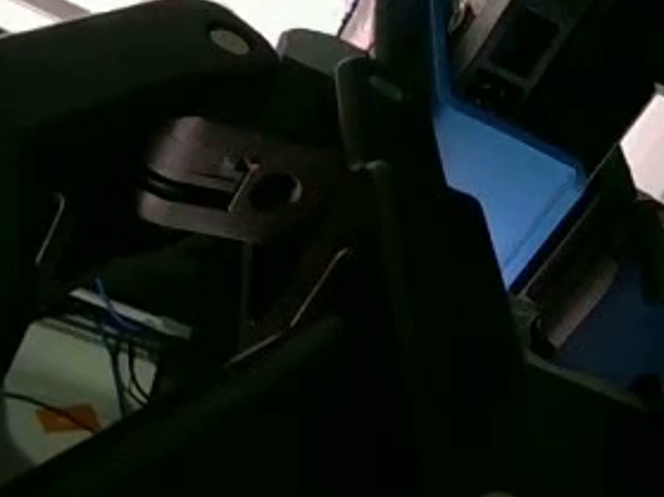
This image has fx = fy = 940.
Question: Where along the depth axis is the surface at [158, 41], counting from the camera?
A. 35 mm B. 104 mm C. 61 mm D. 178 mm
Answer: B. 104 mm

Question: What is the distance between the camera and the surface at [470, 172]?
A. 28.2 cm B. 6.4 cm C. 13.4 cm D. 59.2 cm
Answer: C. 13.4 cm

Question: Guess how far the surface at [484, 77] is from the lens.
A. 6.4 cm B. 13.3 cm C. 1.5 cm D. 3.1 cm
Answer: B. 13.3 cm

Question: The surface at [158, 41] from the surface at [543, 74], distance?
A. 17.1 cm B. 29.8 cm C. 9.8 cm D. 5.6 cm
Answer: D. 5.6 cm

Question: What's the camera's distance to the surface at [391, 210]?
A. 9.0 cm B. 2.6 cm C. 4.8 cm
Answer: A. 9.0 cm

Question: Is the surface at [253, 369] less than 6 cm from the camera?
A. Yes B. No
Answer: B. No

